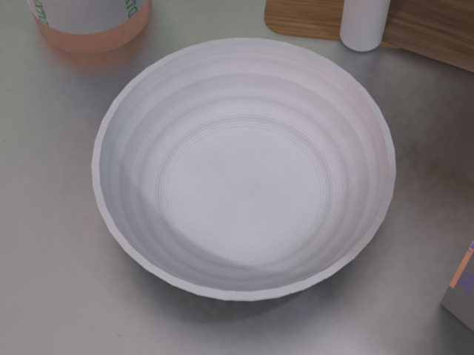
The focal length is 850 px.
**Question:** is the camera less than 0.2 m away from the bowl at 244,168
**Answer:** No.

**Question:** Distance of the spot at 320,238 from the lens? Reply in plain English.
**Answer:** Close to 0.356 m.

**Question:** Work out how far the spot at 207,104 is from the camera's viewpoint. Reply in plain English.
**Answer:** I'd say 0.387 m.

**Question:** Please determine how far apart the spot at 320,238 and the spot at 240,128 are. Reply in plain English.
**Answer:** Around 0.067 m.

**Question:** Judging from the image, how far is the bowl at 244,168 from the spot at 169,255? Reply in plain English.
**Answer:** Close to 0.056 m.

